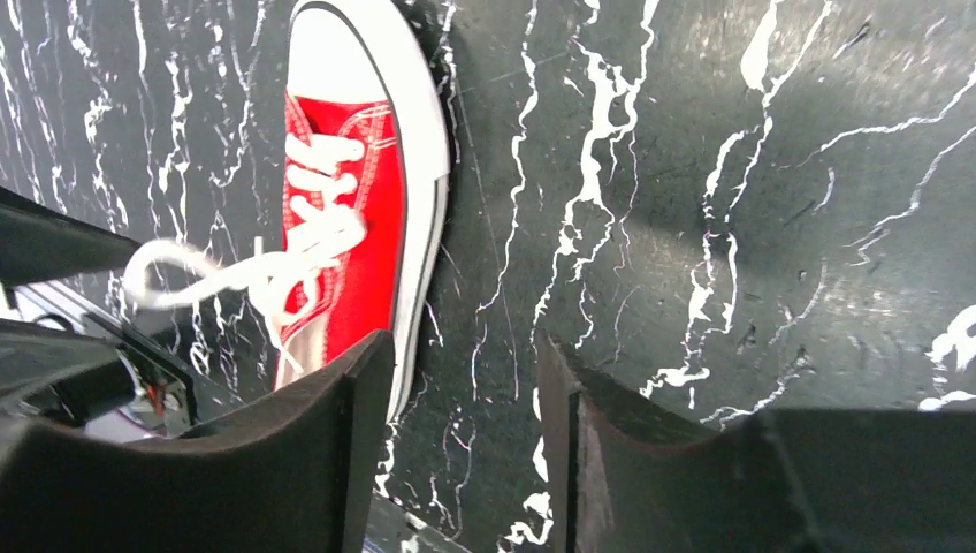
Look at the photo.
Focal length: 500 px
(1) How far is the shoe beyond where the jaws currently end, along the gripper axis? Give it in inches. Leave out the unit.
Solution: 3.3
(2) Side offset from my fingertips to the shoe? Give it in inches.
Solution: left 2.8
